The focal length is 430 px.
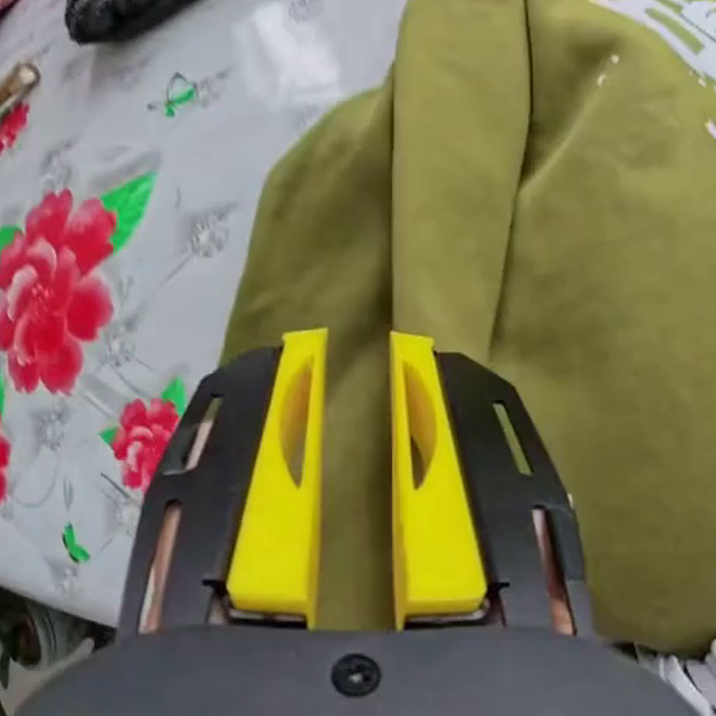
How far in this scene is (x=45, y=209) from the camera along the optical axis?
0.349 metres

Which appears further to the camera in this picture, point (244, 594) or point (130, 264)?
point (130, 264)

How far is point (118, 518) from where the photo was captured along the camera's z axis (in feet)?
0.965

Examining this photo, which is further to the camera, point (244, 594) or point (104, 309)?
point (104, 309)

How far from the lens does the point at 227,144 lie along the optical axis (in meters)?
0.303

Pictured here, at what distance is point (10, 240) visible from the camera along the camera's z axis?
361 mm

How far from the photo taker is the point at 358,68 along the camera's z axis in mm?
284

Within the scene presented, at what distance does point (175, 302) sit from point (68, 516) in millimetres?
208

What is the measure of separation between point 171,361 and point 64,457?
14.4cm

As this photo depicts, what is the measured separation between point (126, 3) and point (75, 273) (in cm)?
27.2

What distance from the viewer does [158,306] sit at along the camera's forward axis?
0.304 m

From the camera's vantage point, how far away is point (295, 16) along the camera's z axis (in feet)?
0.998

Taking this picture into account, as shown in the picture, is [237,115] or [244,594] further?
[237,115]

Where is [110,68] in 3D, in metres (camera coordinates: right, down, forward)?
(-0.263, -0.299, 0.352)

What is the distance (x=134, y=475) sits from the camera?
296 millimetres

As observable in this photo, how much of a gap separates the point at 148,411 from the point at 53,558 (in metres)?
0.185

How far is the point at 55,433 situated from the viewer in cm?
32.3

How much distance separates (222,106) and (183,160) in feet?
0.180

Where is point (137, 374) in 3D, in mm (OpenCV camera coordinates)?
(-166, 13, 304)

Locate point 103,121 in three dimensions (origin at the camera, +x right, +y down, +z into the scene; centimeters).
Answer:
(-25.0, -22.6, 34.2)

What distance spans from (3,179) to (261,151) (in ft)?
1.166
